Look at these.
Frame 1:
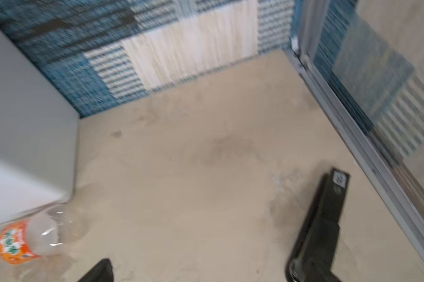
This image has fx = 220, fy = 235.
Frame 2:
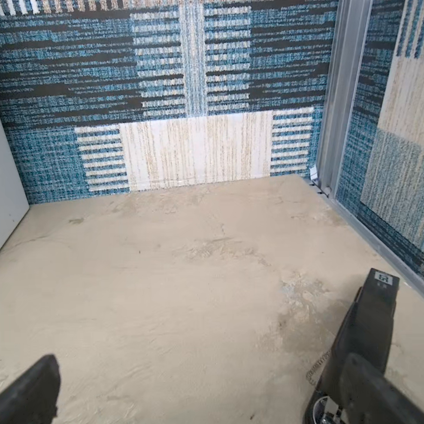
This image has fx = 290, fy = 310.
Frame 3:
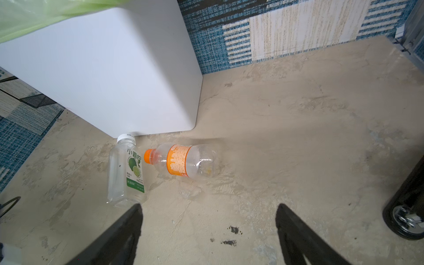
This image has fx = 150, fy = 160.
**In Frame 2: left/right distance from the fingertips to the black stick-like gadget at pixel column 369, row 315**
Right by 0.113 meters

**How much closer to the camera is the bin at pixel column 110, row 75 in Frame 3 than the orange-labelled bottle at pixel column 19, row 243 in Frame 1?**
0.049 meters

